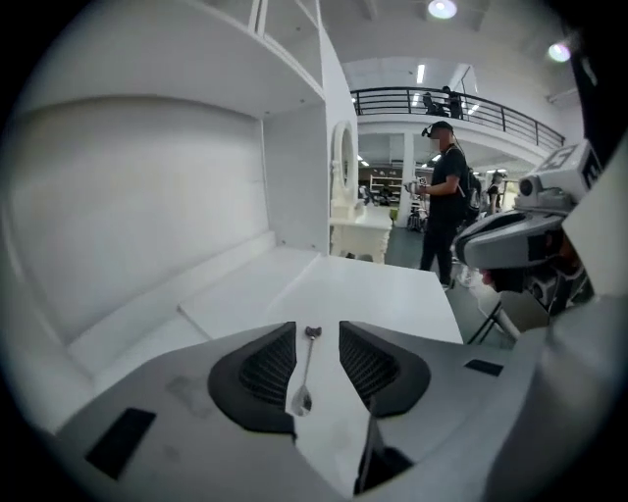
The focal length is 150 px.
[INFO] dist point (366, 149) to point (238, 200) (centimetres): 470.5
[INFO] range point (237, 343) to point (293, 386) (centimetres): 15.4
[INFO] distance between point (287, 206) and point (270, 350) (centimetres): 47.9
